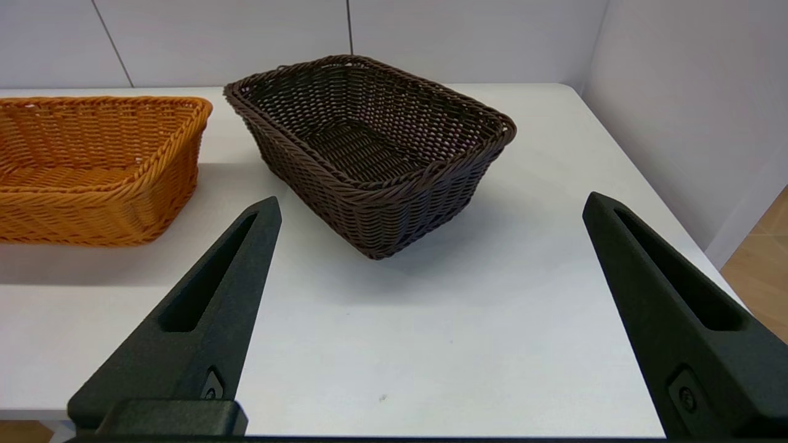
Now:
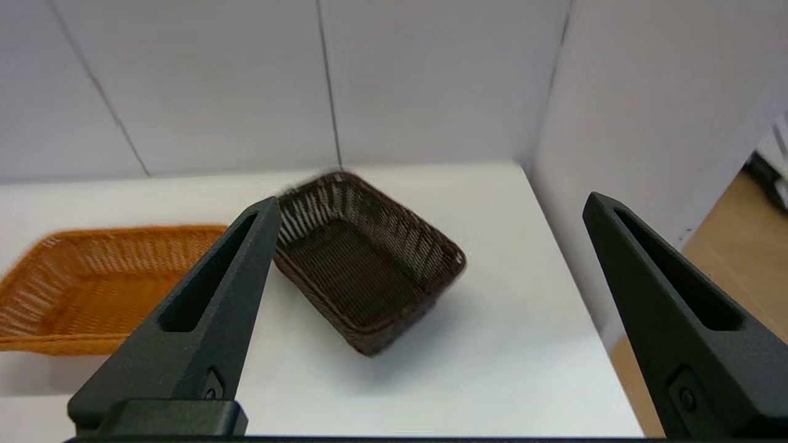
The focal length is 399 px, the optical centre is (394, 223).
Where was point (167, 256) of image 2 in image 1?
[126, 141]
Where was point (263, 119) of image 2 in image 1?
[264, 14]
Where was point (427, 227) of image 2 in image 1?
[457, 98]
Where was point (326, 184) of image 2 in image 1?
[331, 70]
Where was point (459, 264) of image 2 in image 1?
[504, 132]
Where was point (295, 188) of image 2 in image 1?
[290, 66]
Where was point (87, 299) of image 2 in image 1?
[20, 187]
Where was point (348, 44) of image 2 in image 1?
out of view
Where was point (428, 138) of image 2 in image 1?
[458, 45]
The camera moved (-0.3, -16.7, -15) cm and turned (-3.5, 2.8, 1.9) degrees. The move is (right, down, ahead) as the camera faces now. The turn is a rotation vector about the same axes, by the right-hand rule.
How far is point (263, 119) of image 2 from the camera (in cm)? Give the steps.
In image 1: (264, 14)
Lens distortion: small
Corrected for the turn = (264, 14) rotated by (3.5, -2.8, -1.9) degrees = (229, -17)
Shift in y = -17 − 119 = -136 px
Pixels from centre = -17 − 223 = -240 px
Depth = (focal length × move down − pixels from centre × move ahead) / shift = (399 × (-16.7) − (-240) × (-15)) / (-136) = (-6663.3 − 3600) / (-136) = -10263.3 / (-136) = 75.5 cm
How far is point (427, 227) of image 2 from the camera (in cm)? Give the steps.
In image 1: (457, 98)
Lens distortion: small
Corrected for the turn = (457, 98) rotated by (3.5, -2.8, -1.9) degrees = (434, 70)
Shift in y = 70 − 227 = -157 px
Pixels from centre = 70 − 223 = -153 px
Depth = (focal length × move down − pixels from centre × move ahead) / shift = (399 × (-16.7) − (-153) × (-15)) / (-157) = (-6663.3 − 2295) / (-157) = -8958.3 / (-157) = 57.1 cm
